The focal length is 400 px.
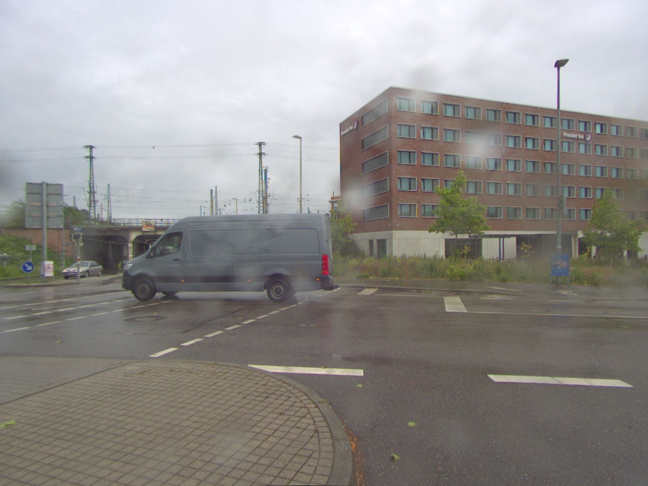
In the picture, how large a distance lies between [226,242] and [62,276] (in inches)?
658

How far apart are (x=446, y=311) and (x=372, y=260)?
13.1 m

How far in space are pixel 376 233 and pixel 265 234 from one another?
3890cm

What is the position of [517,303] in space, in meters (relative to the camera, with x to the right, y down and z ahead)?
(4.99, 1.51, 10.52)

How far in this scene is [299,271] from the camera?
12.1 meters

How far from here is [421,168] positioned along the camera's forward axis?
4837 cm

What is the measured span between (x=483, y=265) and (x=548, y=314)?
3.44 meters

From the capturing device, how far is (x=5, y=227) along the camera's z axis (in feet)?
149

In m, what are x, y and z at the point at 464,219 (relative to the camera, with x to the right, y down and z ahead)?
(8.86, -1.43, 25.70)

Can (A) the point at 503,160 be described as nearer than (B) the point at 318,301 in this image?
No

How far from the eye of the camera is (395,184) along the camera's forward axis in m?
47.0

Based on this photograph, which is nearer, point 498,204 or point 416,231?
point 416,231

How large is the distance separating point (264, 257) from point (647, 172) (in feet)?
242

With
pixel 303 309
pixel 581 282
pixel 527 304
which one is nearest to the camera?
pixel 527 304

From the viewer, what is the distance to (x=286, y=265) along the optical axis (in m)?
11.9

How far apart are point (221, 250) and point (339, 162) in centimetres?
4966

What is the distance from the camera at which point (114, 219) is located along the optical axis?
5069cm

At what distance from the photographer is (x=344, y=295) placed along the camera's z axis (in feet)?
38.8

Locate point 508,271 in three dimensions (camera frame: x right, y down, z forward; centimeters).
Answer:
(808, 123, 1791)

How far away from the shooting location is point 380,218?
161 feet

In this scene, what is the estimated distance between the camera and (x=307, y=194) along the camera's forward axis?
19889mm

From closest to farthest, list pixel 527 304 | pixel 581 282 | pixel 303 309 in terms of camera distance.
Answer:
pixel 527 304 → pixel 303 309 → pixel 581 282

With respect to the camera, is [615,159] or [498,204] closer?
[498,204]
